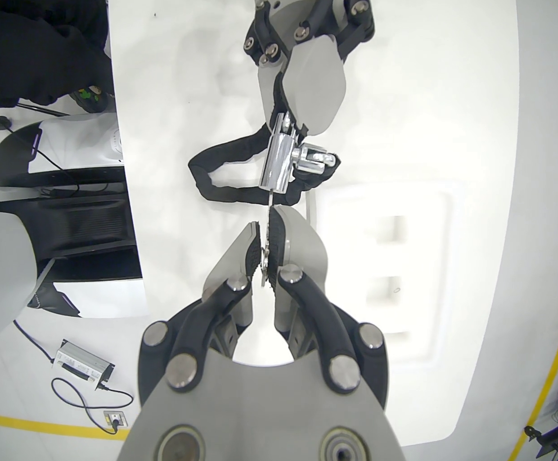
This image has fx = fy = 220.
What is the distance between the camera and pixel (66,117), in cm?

It's roughly 49.4 centimeters from the lens.

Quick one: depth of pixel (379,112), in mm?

It's about 292 millimeters away.

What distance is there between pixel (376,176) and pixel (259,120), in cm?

Best guess: 18.6 centimeters.

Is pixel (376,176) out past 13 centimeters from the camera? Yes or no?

yes

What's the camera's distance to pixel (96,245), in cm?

Roughly 61.4 centimeters from the viewpoint.

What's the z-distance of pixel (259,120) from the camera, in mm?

Maybe 291 millimeters.

